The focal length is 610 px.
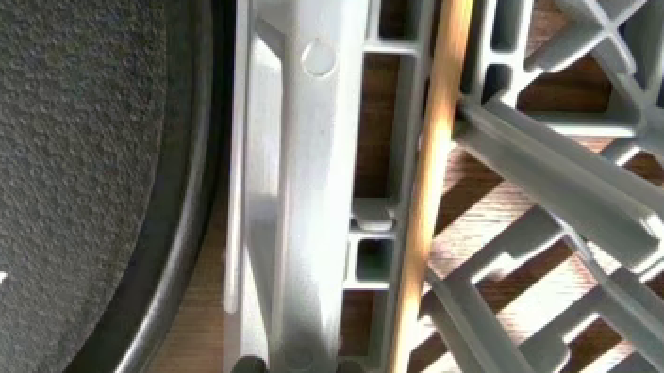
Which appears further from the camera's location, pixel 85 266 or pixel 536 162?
pixel 85 266

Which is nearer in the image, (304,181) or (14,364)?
(304,181)

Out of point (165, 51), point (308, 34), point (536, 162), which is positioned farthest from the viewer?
point (165, 51)

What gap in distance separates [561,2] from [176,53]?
0.335ft

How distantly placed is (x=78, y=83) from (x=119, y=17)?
2.1 centimetres

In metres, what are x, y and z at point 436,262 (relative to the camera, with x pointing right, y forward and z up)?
(0.032, 0.194, -0.024)

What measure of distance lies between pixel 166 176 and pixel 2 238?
0.168 feet

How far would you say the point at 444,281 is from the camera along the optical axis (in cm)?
19.0

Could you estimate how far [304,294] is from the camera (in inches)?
3.22

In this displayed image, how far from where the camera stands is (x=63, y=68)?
156 millimetres

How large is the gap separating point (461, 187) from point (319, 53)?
0.397ft

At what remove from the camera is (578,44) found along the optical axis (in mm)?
165

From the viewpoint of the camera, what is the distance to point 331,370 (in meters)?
0.084

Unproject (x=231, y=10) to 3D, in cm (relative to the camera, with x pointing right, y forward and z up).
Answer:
(-2.6, 15.4, 4.5)

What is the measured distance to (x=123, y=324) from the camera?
0.176 metres

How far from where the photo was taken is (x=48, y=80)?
156mm

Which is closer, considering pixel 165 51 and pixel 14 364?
pixel 165 51

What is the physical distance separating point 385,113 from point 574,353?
107 mm

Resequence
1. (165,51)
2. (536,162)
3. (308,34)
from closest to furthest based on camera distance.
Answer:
1. (308,34)
2. (536,162)
3. (165,51)

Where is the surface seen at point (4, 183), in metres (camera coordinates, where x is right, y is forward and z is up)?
(-0.091, 0.164, 0.001)

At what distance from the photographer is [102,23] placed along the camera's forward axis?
153mm

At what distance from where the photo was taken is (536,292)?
0.202 meters
